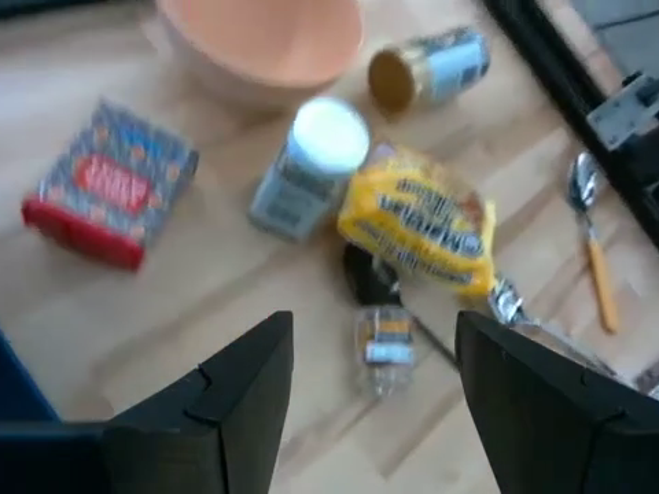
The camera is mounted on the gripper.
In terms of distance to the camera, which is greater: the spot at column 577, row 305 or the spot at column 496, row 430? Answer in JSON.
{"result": "spot at column 577, row 305"}
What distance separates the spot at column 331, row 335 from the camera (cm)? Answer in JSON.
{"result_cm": 32}
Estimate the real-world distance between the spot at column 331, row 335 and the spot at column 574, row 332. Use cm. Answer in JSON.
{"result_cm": 25}
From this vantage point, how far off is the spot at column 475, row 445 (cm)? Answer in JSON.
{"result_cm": 34}
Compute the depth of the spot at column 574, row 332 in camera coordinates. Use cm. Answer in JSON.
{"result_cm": 42}
